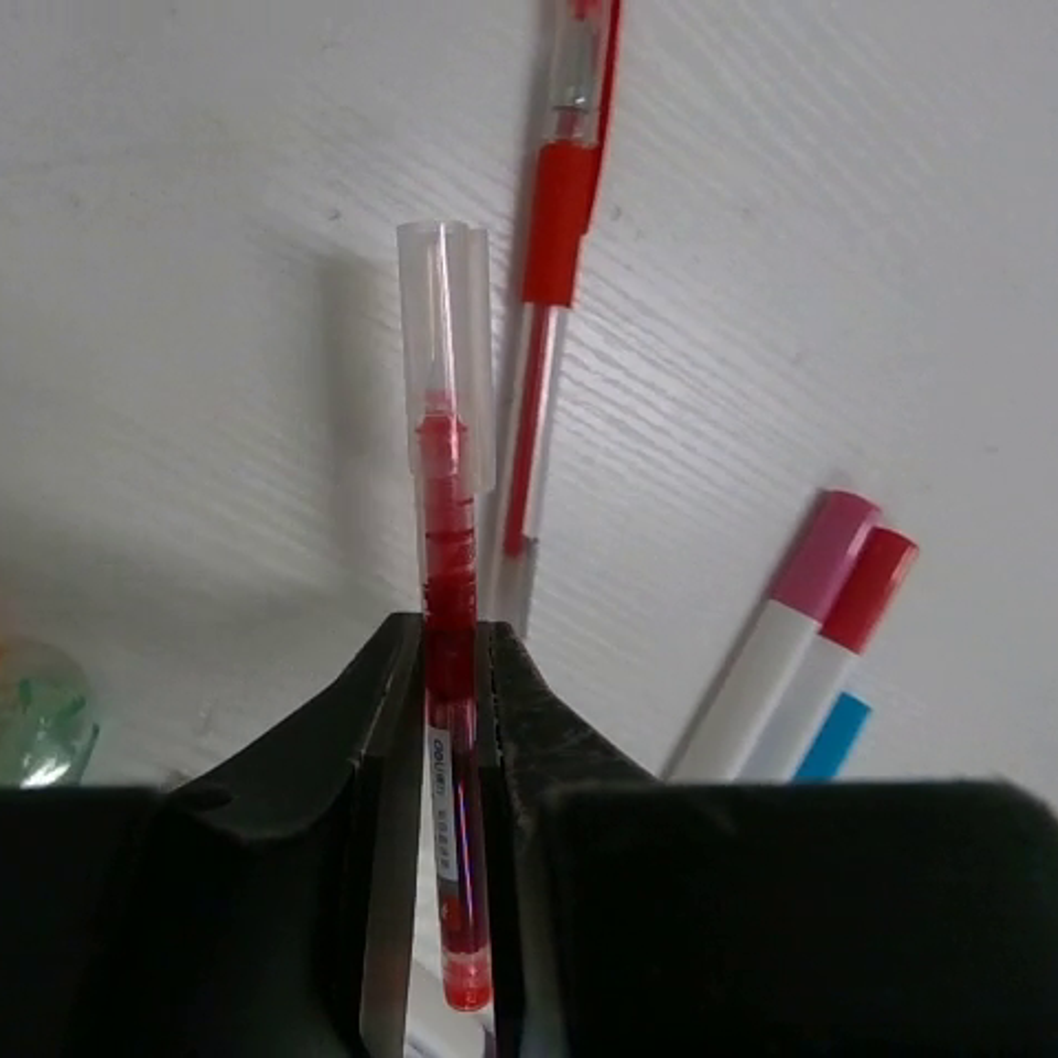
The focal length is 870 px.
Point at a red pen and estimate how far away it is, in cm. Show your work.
Pixel: (446, 320)
Endpoints: (441, 222), (479, 1008)
Size in pixels = √((479 - 441)² + (1008 - 222)²) = 787 px
Real size ≈ 14.1 cm
Distance from the camera = focal length · real size / size in pixels = 870 · 14.1 / 787 = 15.6 cm
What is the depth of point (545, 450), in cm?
17.6
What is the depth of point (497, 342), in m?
0.169
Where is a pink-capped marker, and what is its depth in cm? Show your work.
Pixel: (730, 721)
Endpoints: (750, 630), (801, 657)
Size in pixels = √((801 - 750)² + (657 - 630)²) = 58 px
Real size ≈ 1.3 cm
Distance from the camera = focal length · real size / size in pixels = 870 · 1.3 / 58 = 19.5 cm
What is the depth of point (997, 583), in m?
0.227
